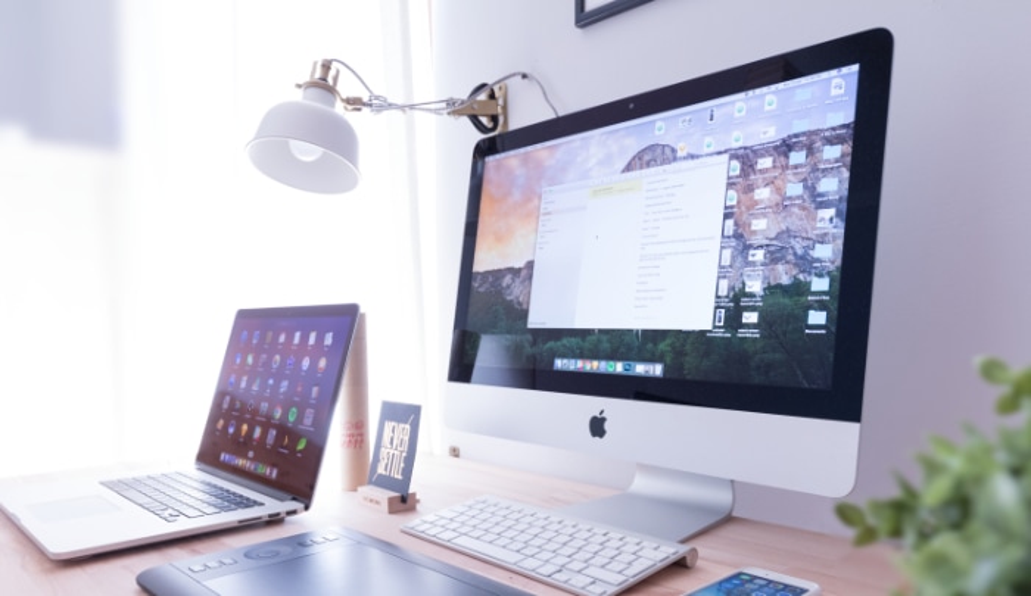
Prompt: Which is closer to where the photo was taken from, the lamp arm or the silver imac stand?
Response: The silver imac stand

Prompt: Distance between the white desk lamp at column 333, row 139 and the imac desktop computer at column 682, row 281 please
[m] Roughly is fine.
Response: 0.52 meters

Prompt: Could you work out the distance between the small card holder at column 393, row 459 and the silver imac stand at column 663, row 504 (m)? Roughly is fine.
Response: 0.32 meters

Prompt: What's the additional depth of the white desk lamp at column 333, row 139 compared with the imac desktop computer at column 682, row 281 (m)? Roughly is fine.
Response: 0.26 meters

Prompt: If you measured straight from the laptop keyboard at column 178, row 495 to the spot at column 168, row 396 with a ruler, what would you get (m)? Roughly is fine.
Response: 0.40 meters

Prompt: Which is nearer in depth, the small card holder at column 393, row 459 or the spot at column 404, row 386?
Response: The small card holder at column 393, row 459

